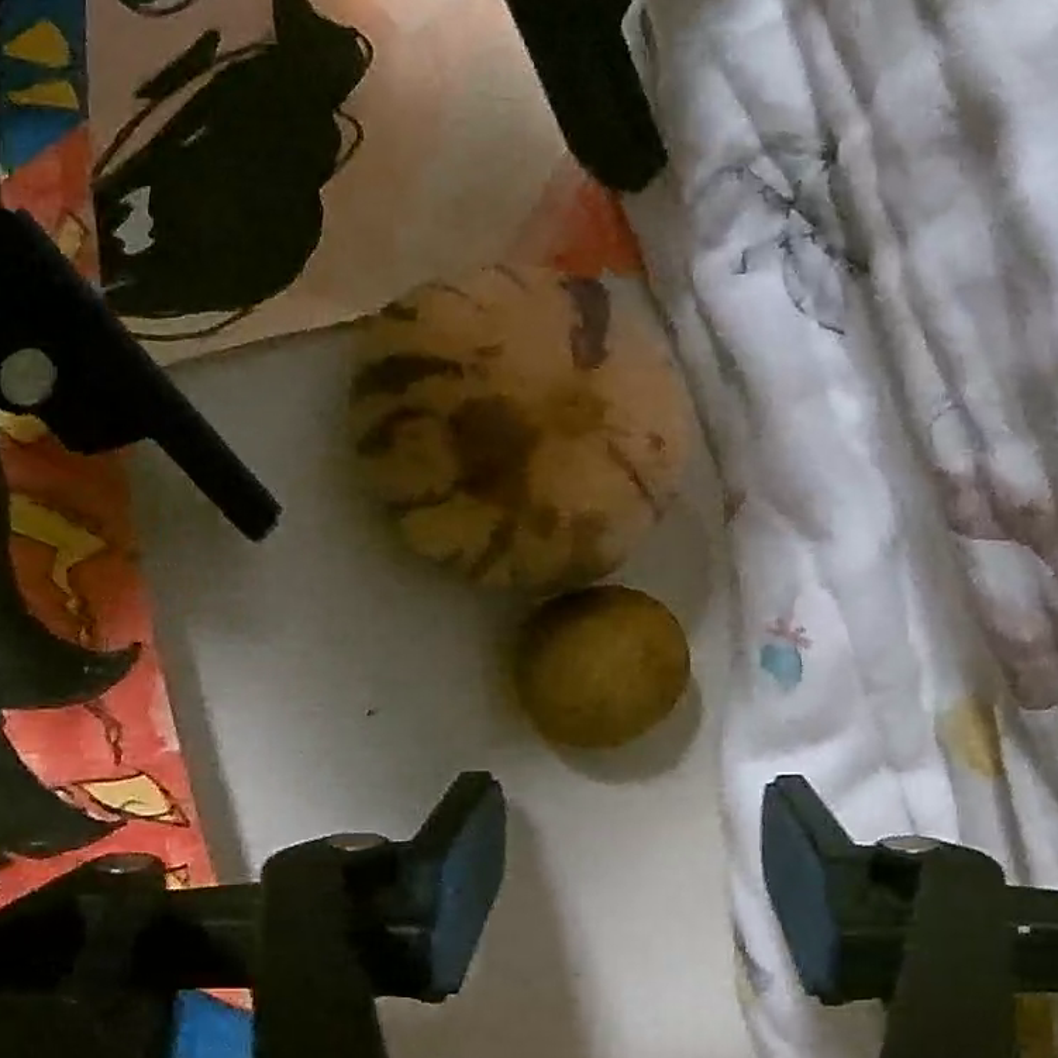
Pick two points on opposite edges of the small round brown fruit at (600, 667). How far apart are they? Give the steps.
Physical size ≈ 2.9 cm
Edges: (516, 683), (688, 652)
Apparent size = √((688 − 516)² + (683 − 652)²) = 175 px
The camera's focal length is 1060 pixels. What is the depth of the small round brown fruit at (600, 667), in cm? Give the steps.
Distance = focal length × physical size ÷ apparent size = 1060 × 2.9 ÷ 175 = 17.6 cm
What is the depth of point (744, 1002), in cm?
18.9
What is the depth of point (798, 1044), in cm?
17.1
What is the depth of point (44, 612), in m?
0.14
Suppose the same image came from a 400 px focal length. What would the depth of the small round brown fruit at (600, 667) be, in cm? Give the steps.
Distance = focal length × physical size ÷ apparent size = 400 × 2.9 ÷ 175 = 6.6 cm
